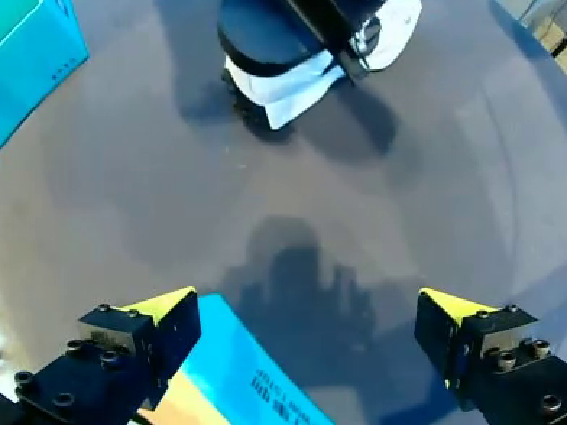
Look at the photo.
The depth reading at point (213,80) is thirty-five centimetres.
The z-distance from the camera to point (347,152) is thirty-two centimetres.
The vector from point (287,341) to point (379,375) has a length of ten centimetres.
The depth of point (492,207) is thirty centimetres.
